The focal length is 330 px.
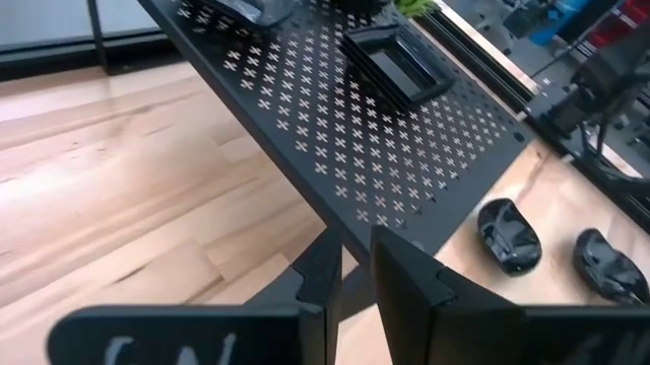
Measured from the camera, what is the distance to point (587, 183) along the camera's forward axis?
22.14 inches

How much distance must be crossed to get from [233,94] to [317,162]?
0.191ft

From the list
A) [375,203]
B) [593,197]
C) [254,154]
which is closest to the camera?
[375,203]

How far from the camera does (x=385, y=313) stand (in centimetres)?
8.6

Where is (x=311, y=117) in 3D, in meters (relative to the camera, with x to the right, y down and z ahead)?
(-0.009, -0.040, 0.189)

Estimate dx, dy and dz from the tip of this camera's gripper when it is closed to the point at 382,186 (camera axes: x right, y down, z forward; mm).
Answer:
(20, -19, 71)

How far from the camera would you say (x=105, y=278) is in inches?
8.84

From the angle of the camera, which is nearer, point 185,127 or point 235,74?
point 235,74

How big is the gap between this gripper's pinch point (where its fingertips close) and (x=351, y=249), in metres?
0.051

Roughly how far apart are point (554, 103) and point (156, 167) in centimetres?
66.6

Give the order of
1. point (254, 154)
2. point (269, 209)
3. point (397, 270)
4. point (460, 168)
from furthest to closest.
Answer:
1. point (254, 154)
2. point (269, 209)
3. point (460, 168)
4. point (397, 270)

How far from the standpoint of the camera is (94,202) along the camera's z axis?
24.8 centimetres

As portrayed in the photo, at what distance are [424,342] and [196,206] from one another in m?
0.251

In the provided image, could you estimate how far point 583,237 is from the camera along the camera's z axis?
0.432 metres

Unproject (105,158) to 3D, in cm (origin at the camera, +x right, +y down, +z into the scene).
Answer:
(-18.4, -2.2, 26.9)

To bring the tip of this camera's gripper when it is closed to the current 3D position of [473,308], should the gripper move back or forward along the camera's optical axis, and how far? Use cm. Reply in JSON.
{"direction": "back", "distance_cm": 5.5}

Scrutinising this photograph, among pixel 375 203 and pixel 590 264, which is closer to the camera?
pixel 375 203

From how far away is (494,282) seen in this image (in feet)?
1.177

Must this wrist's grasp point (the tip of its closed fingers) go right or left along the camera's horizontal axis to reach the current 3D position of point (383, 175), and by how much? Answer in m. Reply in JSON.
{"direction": "right", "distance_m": 0.021}

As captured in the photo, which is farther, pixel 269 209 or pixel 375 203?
pixel 269 209

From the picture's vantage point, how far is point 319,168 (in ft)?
0.560

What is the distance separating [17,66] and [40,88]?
0.021 meters

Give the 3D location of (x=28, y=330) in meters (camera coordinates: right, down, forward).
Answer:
(-0.180, 0.087, 0.196)

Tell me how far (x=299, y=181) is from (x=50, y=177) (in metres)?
0.211

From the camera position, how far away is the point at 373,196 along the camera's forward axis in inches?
6.86

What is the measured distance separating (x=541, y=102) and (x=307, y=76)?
0.581 m

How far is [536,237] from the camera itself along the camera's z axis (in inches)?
15.26
